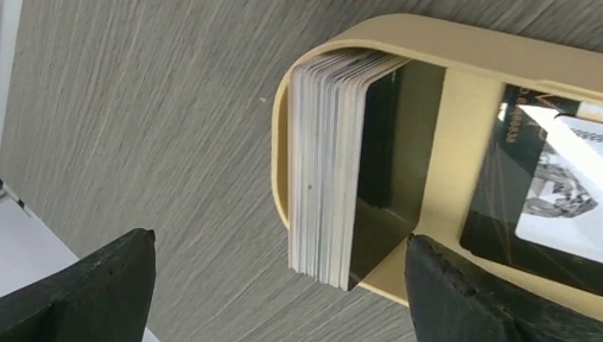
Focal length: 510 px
estimated 3D distance, the point at (272, 49) to the point at (286, 94) (cm) = 5.6
depth reading for the point at (213, 23) (cm) = 23.6
depth at the point at (286, 94) (cm) = 17.9
the point at (203, 255) depth (cm) = 33.3
further back: the point at (512, 119) or the point at (272, 49) = point at (272, 49)
